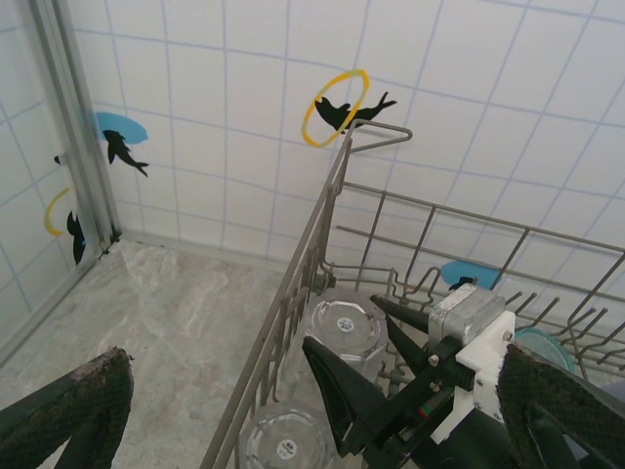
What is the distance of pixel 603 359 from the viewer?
1.672ft

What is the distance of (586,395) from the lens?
68 mm

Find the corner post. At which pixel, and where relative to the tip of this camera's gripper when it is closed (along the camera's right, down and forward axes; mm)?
(74,147), offset (-314, -151, 406)

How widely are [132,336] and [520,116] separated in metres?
0.515

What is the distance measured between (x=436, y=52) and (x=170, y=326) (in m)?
0.436

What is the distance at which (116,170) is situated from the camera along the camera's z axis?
555mm

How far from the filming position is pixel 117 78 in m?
0.468

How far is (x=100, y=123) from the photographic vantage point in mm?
511

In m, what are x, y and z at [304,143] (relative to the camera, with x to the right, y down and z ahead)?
(-0.009, -0.117, 0.483)

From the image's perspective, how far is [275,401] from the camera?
403 mm

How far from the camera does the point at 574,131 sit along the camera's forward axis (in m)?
0.423

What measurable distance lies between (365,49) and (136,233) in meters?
0.445

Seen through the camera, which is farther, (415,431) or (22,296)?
(22,296)

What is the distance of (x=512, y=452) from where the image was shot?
8.43 inches

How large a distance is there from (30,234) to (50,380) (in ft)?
0.627

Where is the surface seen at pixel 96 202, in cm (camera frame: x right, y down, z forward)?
(-31.6, -4.9, 55.9)

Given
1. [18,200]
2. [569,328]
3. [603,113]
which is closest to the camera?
[603,113]

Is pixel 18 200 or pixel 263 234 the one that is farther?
pixel 263 234
